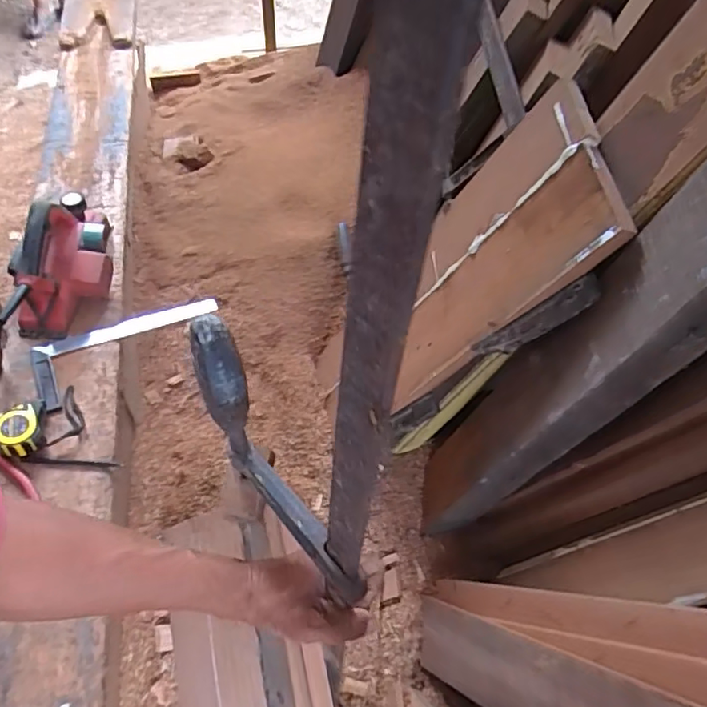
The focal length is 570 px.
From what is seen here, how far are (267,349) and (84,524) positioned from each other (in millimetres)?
780

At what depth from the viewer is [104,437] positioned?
0.820 meters

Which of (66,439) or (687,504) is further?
(66,439)

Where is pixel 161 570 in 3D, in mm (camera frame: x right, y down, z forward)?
(-152, 172, 442)

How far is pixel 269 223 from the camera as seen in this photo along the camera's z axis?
1301mm

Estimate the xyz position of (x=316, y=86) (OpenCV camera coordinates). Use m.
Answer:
(-0.103, -0.742, 1.587)

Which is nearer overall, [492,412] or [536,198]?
[536,198]

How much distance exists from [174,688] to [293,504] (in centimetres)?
60.1

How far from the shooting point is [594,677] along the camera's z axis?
594 millimetres

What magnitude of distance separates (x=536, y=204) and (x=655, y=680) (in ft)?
1.692

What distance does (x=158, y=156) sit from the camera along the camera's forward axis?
1476mm

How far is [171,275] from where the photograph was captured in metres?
1.281

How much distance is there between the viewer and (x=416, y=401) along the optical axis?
2.930 feet

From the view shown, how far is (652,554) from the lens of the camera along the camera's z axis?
601 mm

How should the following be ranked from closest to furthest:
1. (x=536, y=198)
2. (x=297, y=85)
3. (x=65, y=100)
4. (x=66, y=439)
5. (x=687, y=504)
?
(x=687, y=504), (x=536, y=198), (x=66, y=439), (x=65, y=100), (x=297, y=85)

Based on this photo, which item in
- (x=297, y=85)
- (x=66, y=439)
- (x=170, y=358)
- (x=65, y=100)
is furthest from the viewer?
(x=297, y=85)

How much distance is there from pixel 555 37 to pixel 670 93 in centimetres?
29.9

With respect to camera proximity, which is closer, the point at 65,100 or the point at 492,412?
the point at 492,412

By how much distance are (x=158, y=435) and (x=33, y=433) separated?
0.304 m

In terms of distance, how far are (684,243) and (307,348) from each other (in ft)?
2.574

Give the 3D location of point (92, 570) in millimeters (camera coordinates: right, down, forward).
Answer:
(-196, 163, 417)

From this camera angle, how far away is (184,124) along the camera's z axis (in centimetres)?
162.5

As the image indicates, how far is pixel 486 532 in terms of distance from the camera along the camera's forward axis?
926mm
